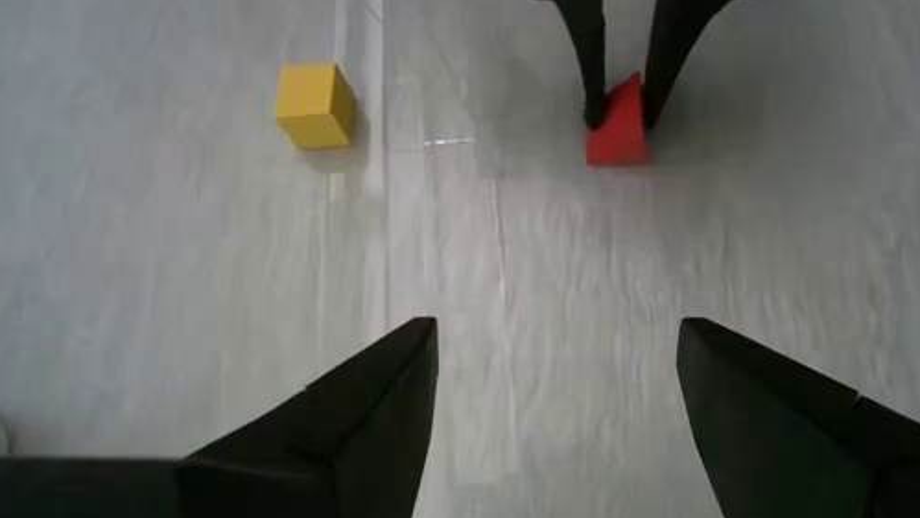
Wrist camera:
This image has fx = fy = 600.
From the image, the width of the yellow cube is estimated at 4.0 cm.
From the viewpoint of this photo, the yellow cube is 28.8 cm away.
